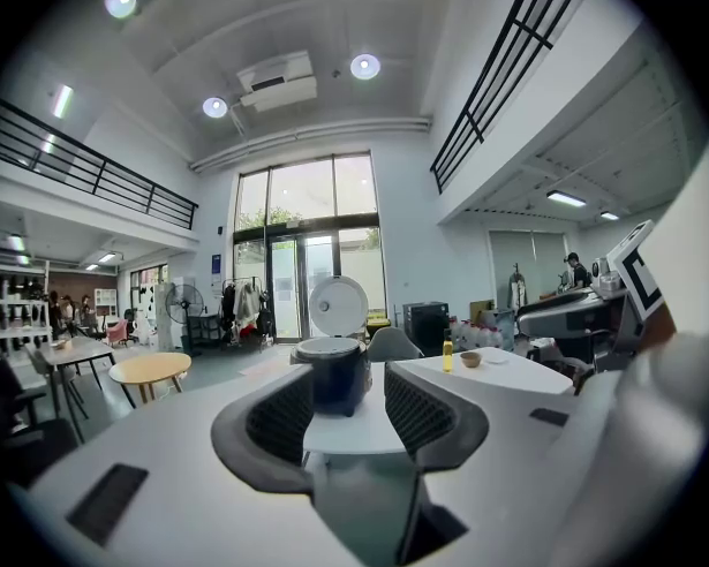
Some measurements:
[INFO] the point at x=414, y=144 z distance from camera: 4.3 m.
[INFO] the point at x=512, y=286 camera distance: 3.5 m.
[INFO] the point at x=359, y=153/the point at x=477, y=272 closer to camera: The point at x=477, y=272.
